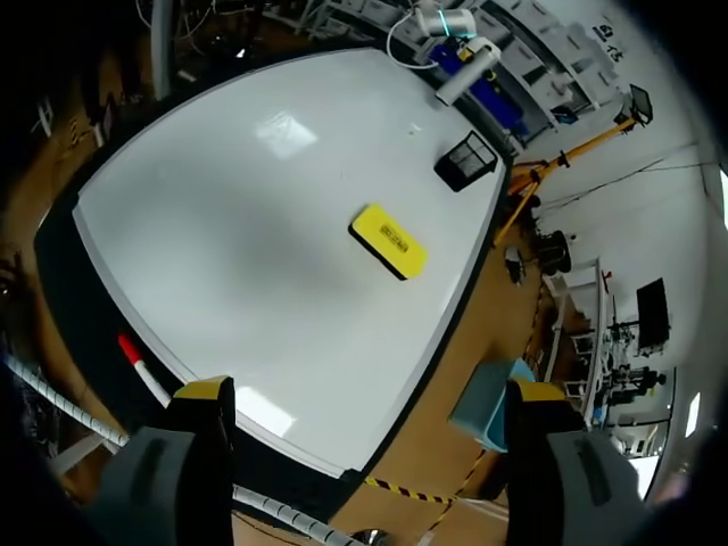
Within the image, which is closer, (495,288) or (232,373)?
(232,373)

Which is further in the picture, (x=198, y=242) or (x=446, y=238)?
(x=446, y=238)

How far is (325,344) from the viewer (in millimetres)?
270

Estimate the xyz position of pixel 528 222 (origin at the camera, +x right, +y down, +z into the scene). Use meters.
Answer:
(1.806, -0.641, 2.252)

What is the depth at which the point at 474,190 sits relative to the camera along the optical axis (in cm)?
48.2

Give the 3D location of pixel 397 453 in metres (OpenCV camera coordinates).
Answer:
(0.150, 0.953, 1.050)

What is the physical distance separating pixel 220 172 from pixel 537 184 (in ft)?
6.581

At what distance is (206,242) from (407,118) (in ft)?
1.538

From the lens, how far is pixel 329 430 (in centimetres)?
24.5

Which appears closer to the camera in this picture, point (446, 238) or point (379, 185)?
point (379, 185)

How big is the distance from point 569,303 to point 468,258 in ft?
11.143

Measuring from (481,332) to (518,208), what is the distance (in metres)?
0.953

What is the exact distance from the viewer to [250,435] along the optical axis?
204 mm

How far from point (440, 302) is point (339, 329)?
168 mm

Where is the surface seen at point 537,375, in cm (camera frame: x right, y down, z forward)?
(163.6, 95.1, 178.1)

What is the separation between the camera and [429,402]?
47.66 inches

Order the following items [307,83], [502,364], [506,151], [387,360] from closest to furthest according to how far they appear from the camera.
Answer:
[387,360], [307,83], [506,151], [502,364]

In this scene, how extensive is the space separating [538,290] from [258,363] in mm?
2620

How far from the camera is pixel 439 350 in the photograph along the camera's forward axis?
0.342 m

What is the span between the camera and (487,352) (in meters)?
1.499

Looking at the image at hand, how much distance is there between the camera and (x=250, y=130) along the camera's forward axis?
0.281 meters

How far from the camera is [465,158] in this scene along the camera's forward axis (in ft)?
1.274

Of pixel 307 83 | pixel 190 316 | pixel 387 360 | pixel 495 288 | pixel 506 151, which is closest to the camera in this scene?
pixel 190 316
